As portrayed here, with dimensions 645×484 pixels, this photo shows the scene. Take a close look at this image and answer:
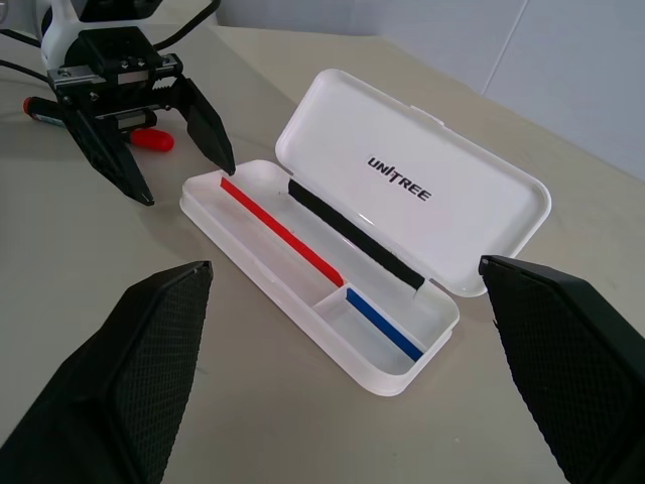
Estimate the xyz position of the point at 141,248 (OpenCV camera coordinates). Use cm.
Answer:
(-11.2, 0.4, 25.2)

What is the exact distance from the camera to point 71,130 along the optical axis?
9.65 inches

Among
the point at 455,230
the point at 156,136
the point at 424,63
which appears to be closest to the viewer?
the point at 455,230

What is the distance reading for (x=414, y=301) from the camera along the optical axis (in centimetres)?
26.3

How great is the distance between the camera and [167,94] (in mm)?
279

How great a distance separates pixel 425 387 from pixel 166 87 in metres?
0.255

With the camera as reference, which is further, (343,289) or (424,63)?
(424,63)

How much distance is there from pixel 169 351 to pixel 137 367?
12 mm

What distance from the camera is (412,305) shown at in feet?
0.858

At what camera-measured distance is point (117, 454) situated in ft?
0.198

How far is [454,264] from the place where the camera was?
24.1 cm

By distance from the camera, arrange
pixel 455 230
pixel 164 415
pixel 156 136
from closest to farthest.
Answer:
1. pixel 164 415
2. pixel 455 230
3. pixel 156 136

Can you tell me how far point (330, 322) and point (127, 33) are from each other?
0.218 m

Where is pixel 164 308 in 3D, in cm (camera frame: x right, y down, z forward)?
(-2.8, 1.2, 7.2)

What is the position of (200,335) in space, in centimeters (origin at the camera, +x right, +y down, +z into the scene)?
(-2.8, 2.2, 9.4)

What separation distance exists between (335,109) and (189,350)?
0.238m

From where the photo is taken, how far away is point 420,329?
250mm

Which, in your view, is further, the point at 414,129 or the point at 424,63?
the point at 424,63

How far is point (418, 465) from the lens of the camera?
180 millimetres

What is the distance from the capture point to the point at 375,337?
0.236 m

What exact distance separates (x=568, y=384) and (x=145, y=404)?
7.2 centimetres

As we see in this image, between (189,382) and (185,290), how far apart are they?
2.0 cm
